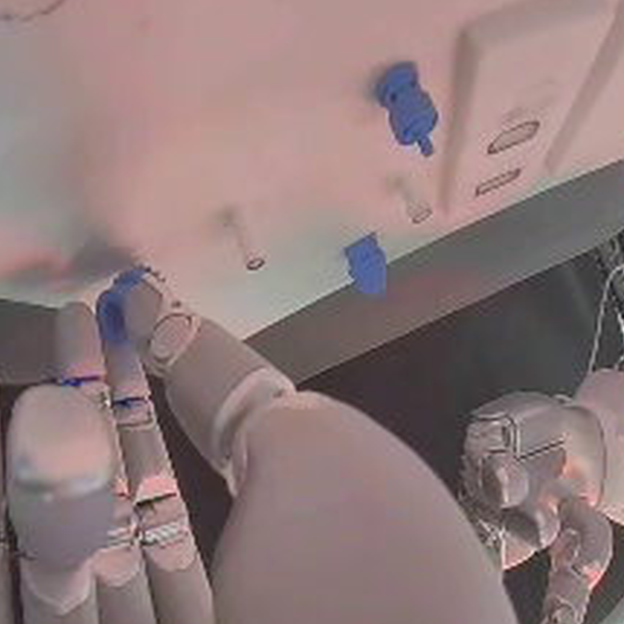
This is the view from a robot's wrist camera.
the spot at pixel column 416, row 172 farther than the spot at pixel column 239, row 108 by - 7.6 centimetres.
